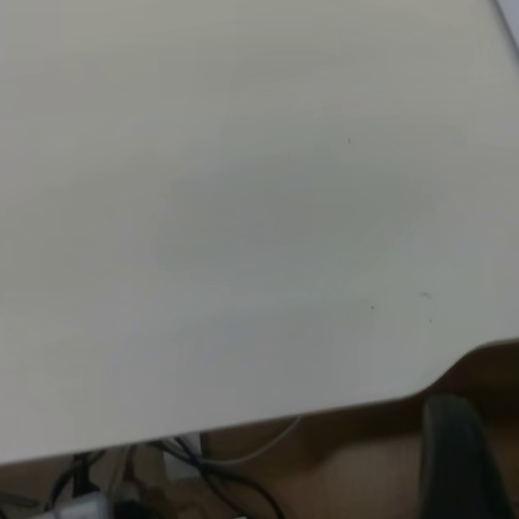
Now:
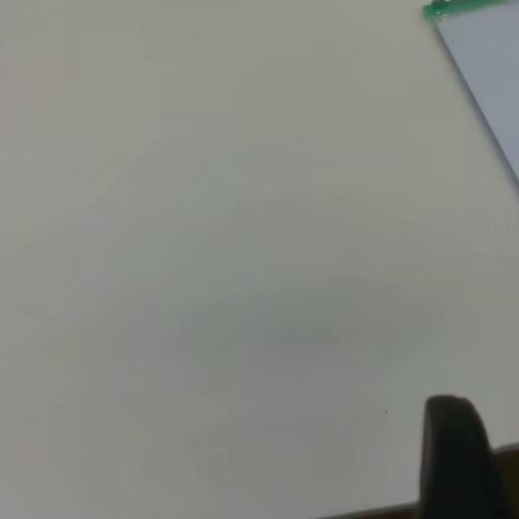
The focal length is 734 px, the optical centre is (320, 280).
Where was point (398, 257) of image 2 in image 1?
[389, 142]
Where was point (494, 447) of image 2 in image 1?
[477, 345]
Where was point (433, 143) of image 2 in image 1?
[431, 12]
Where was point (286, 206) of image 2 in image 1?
[269, 81]
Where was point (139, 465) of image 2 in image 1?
[118, 356]
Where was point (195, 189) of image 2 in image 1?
[169, 59]
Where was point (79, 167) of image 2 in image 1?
[40, 30]
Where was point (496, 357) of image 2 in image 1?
[486, 251]
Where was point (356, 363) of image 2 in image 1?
[341, 255]
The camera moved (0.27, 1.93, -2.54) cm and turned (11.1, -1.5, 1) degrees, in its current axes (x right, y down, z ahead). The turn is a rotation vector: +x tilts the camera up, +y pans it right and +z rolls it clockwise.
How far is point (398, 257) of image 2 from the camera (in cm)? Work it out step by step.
In image 1: (389, 142)
Lens distortion: small
With the camera's turn undone = (389, 142) rotated by (-11.1, 1.5, -1) degrees = (406, 284)
Disparity in y = 284 - 257 = 27 px
Pixels from centre = 284 - 280 = 4 px
Depth = (focal length · move down - pixels from centre · move ahead) / disparity = (734 · 1.93 - 4 · (-2.54)) / 27 = (1416.62 - (-10.16)) / 27 = 1426.78 / 27 = 52.8 cm
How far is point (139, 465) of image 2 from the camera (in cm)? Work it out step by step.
In image 1: (118, 356)
Lens distortion: small
With the camera's turn undone = (118, 356) rotated by (-11.1, 1.5, -1) degrees = (134, 507)
Disparity in y = 507 - 465 = 42 px
Pixels from centre = 507 - 280 = 227 px
Depth = (focal length · move down - pixels from centre · move ahead) / disparity = (734 · 1.93 - 227 · (-2.54)) / 42 = (1416.62 - (-576.58)) / 42 = 1993.2 / 42 = 47.5 cm
